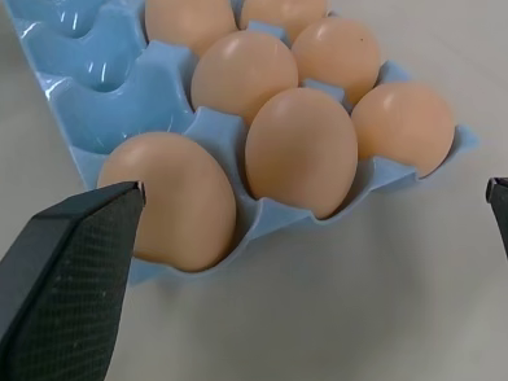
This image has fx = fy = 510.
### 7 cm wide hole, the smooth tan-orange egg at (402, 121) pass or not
yes

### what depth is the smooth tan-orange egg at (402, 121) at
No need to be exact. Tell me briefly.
20 cm, roughly.

